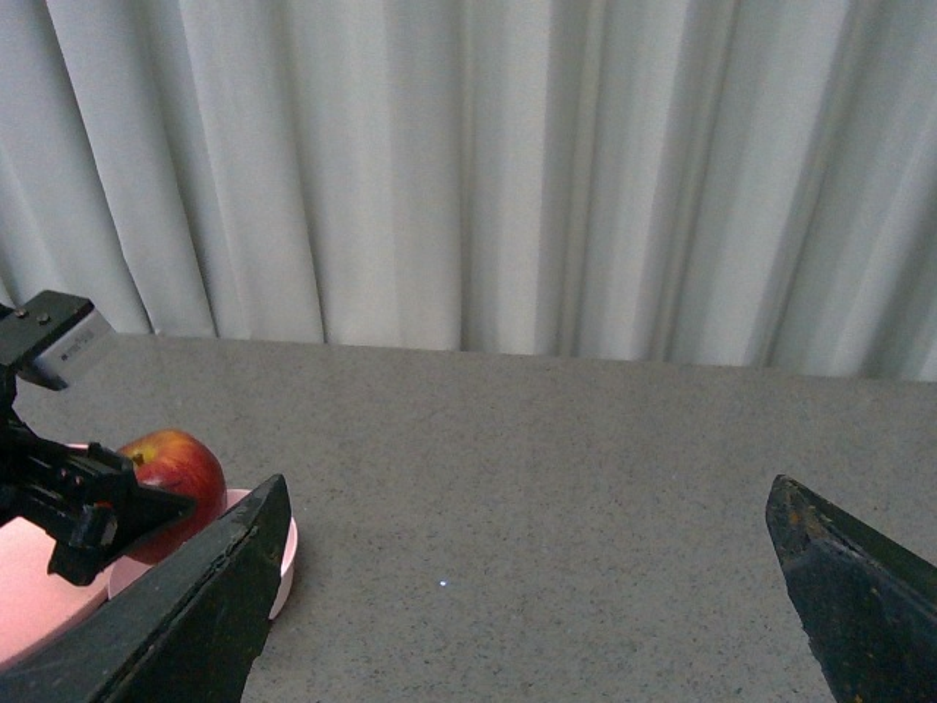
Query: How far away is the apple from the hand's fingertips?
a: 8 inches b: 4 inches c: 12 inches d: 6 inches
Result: c
